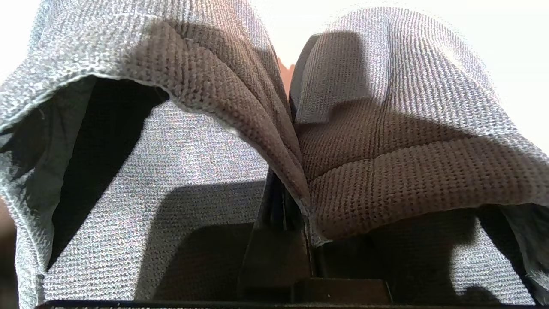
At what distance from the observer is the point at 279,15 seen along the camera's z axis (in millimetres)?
337

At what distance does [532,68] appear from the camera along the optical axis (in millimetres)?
343

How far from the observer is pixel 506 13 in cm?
32.4

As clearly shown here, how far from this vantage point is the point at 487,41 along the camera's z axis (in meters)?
0.336

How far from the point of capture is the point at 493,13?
32.5 cm

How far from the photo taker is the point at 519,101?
35.9 centimetres
